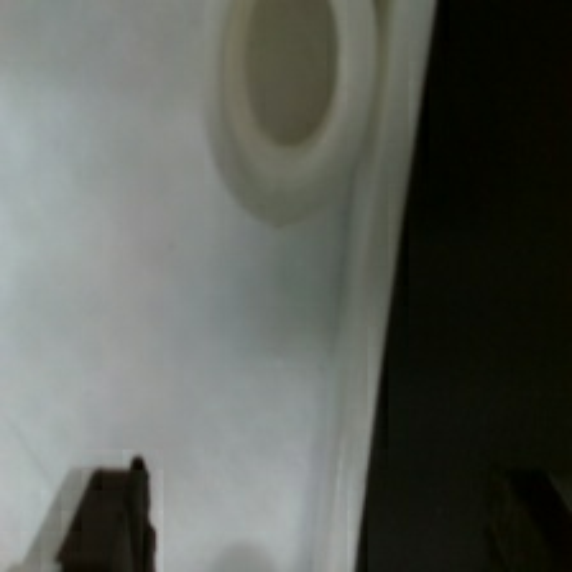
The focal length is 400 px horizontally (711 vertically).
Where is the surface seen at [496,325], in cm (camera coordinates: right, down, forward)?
(6.0, 0.7, 11.8)

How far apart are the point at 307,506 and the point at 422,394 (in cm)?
4.1

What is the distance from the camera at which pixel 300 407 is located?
122mm

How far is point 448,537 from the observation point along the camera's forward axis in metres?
0.13

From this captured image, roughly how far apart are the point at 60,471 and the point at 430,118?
124mm

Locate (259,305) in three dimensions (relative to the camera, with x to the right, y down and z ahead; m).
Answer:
(-0.009, 0.004, 0.116)

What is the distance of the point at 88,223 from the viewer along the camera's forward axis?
111mm

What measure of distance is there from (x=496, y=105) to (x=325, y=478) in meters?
0.08

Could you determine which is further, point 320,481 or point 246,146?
point 320,481

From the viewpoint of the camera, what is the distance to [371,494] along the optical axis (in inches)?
5.07

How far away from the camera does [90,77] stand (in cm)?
10.4

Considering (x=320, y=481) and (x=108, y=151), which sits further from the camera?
(x=320, y=481)

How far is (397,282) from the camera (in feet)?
0.38

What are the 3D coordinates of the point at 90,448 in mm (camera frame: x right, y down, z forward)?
(-61, 29, 124)

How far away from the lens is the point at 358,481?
0.13 metres

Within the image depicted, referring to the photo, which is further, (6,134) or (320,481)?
(320,481)

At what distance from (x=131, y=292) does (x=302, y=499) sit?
63mm

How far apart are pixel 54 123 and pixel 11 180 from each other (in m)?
0.02

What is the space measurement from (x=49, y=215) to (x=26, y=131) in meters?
0.01

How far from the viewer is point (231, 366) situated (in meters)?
0.12

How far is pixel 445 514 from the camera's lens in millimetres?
131
